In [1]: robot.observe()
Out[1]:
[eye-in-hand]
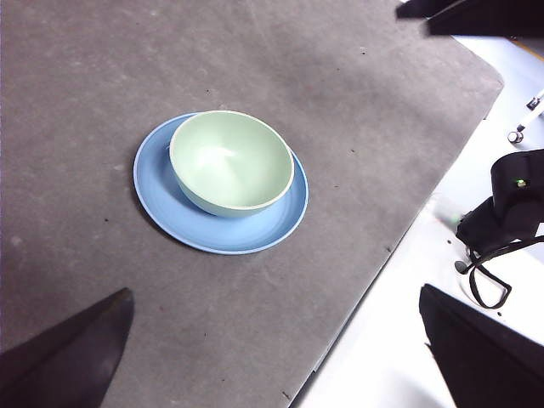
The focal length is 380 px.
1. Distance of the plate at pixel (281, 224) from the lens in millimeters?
449
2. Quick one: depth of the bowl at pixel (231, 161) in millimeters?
476
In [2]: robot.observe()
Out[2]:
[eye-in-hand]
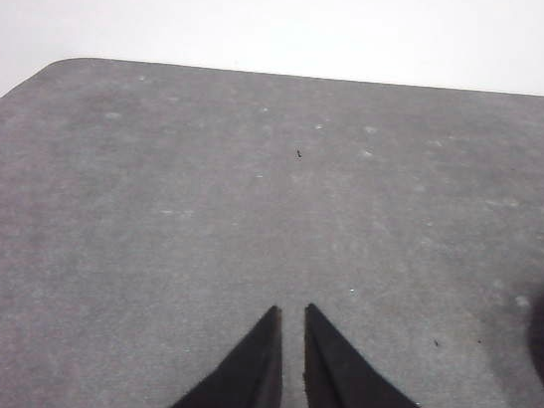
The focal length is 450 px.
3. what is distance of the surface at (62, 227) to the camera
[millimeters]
345
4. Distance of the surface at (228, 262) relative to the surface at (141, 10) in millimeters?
491
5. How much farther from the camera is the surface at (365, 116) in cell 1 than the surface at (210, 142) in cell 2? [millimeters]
139
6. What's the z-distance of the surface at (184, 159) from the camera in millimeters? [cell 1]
437
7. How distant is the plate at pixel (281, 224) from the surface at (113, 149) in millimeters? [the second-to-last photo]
214
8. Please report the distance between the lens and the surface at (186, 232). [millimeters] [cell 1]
409
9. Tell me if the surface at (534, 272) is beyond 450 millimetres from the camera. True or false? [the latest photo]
false
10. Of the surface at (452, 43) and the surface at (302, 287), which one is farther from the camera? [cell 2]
surface at (452, 43)
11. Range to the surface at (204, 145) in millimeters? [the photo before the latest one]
459
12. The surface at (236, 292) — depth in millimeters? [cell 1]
399
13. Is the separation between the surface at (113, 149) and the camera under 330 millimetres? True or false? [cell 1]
false
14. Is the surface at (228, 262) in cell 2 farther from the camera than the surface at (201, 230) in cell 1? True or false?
false
